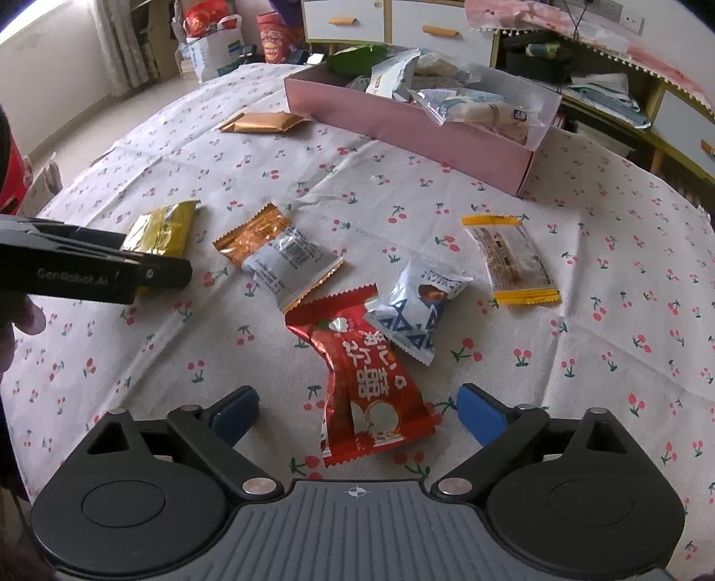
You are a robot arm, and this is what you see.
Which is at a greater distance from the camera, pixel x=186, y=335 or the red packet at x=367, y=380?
Pixel x=186, y=335
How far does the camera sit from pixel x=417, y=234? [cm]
Approximately 21.2 cm
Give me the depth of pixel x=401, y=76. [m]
Approximately 0.248 m
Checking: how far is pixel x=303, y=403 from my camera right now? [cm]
Approximately 15.3 cm
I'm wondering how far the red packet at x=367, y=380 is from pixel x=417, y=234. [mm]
Approximately 113 mm
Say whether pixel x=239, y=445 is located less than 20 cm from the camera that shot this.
Yes
